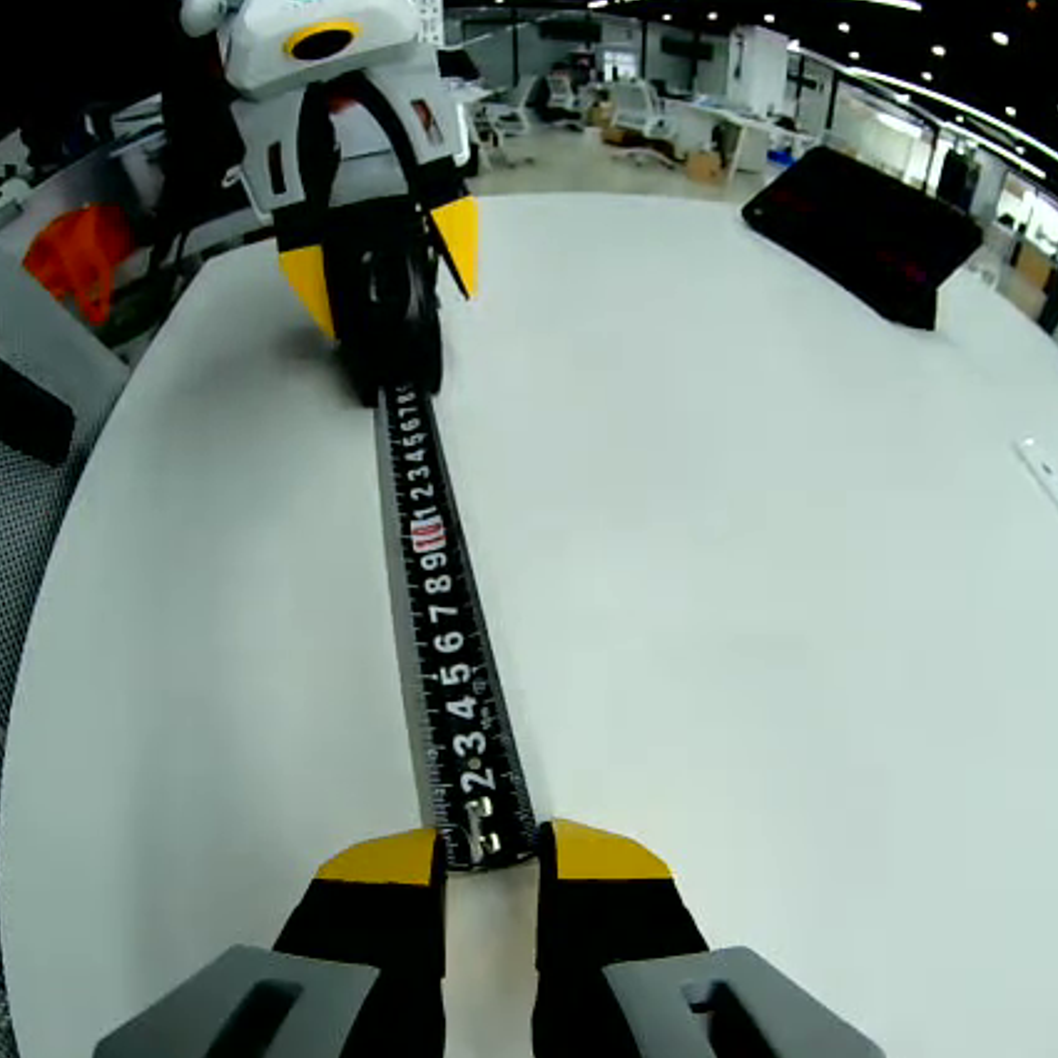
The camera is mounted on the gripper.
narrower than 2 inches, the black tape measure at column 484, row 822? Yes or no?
Yes

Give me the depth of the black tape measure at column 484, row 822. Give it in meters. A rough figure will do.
0.12 meters

